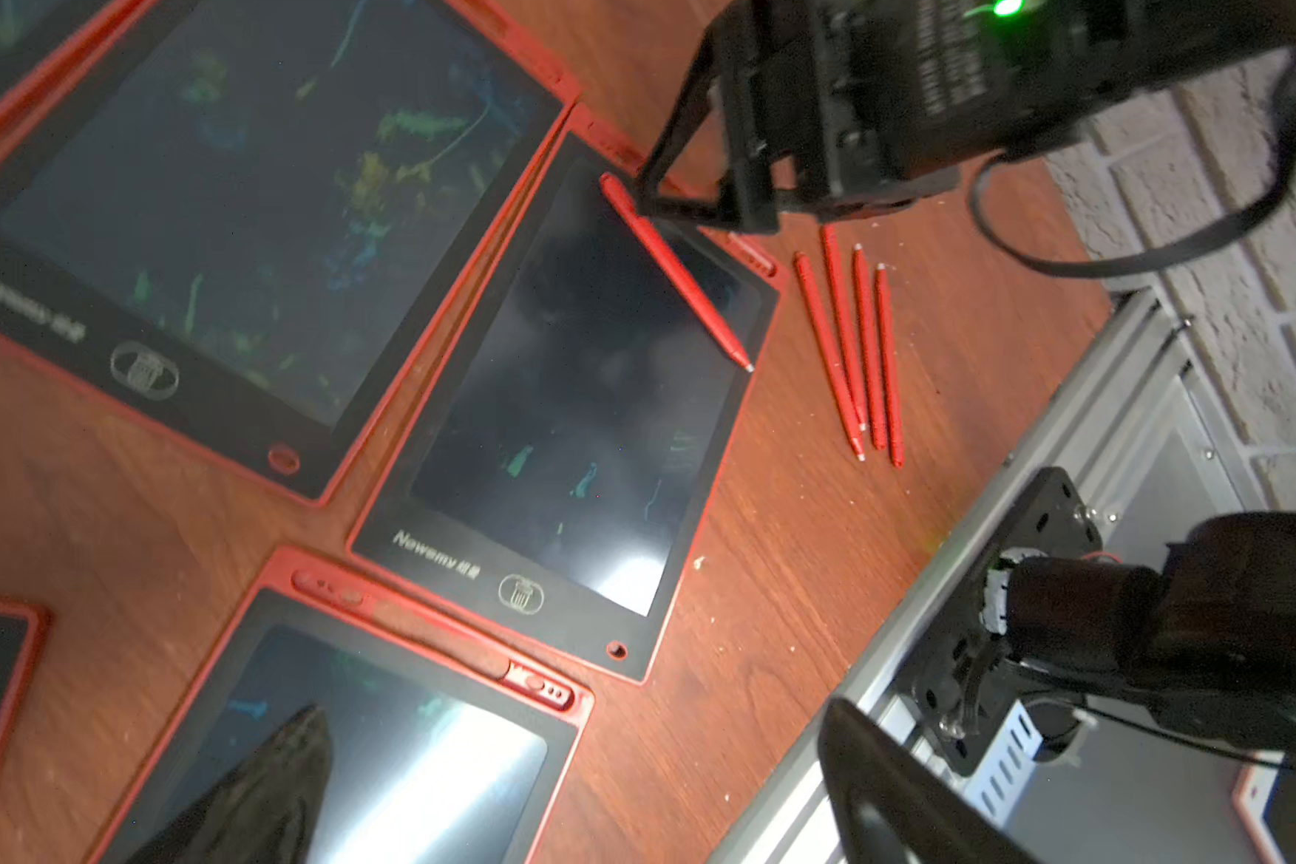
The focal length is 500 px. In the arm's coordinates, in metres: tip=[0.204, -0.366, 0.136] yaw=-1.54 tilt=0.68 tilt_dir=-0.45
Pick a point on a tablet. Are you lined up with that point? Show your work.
Tablet: at (571, 454)
Going straight down, the gripper lands at: (481, 598)
Gap right in the image ≈ 0.039 m
Gap up in the image ≈ 0.057 m
Image right, in the arm's axes = (cos(yaw), sin(yaw)) = (cos(-1.54), sin(-1.54)) = (0.031, -1.000)
Image up, in the arm's axes = (-sin(yaw), cos(yaw)) = (1.000, 0.031)
Move = gap right * image right + gap up * image up = 0.039 * (0.031, -1.000) + 0.057 * (1.000, 0.031) = (0.058, -0.037) m
Goal = tip + move = (0.204, -0.366) + (0.058, -0.037) = (0.262, -0.403) m
Length of the move = sqrt(0.058^2 + (-0.037)^2) = 0.069 m
Lined up (within 0.02 m)? 0.069 >= 0.02, so no
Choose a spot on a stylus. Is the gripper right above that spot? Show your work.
Stylus: at (677, 273)
Going straight down, the gripper lands at: (481, 598)
Gap right in the image ≈ 0.092 m
Gap up in the image ≈ 0.143 m
Image right, in the arm's axes = (cos(yaw), sin(yaw)) = (cos(-1.54), sin(-1.54)) = (0.031, -1.000)
Image up, in the arm's axes = (-sin(yaw), cos(yaw)) = (1.000, 0.031)
Move = gap right * image right + gap up * image up = 0.092 * (0.031, -1.000) + 0.143 * (1.000, 0.031) = (0.146, -0.088) m
Goal = tip + move = (0.204, -0.366) + (0.146, -0.088) = (0.350, -0.454) m
Length of the move = sqrt(0.146^2 + (-0.088)^2) = 0.170 m
Lined up (within 0.02 m)? 0.170 >= 0.02, so no
